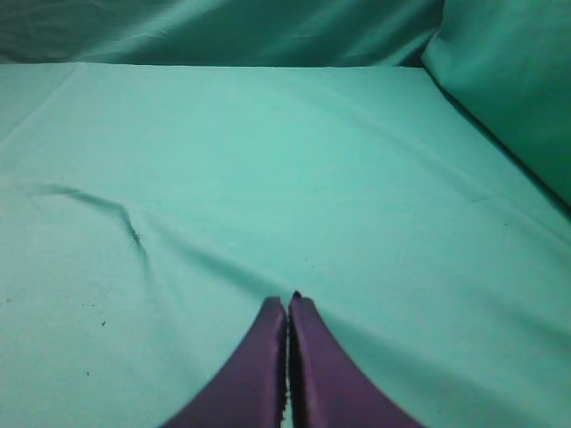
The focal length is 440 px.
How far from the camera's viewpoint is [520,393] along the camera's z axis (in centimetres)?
23.9

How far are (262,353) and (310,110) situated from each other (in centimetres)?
45.3

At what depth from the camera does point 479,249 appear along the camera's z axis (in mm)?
328

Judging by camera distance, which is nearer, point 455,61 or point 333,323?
point 333,323

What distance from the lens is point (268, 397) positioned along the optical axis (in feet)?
0.234

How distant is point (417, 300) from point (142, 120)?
358mm

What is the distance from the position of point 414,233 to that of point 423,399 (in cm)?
13.6

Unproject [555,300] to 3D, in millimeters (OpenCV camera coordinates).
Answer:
(175, 68, 289)

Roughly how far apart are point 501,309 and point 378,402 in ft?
0.820

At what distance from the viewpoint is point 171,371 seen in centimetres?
24.9

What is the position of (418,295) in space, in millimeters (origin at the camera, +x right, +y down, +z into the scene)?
(88, 65, 293)

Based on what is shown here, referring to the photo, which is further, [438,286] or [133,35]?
[133,35]

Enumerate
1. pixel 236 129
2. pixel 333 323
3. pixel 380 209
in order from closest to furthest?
pixel 333 323
pixel 380 209
pixel 236 129

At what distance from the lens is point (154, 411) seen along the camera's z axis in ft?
0.757

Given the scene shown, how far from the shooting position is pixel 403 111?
1.688ft

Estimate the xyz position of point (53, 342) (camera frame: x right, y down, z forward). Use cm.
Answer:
(-14.0, 8.7, 26.4)

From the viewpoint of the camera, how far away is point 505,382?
0.801 ft

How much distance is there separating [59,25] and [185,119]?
12.98 inches

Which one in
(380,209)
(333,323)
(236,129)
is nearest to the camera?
(333,323)

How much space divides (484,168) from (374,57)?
305 mm

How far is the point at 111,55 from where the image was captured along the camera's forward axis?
684 mm

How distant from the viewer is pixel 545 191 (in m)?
0.386

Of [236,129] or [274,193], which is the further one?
[236,129]
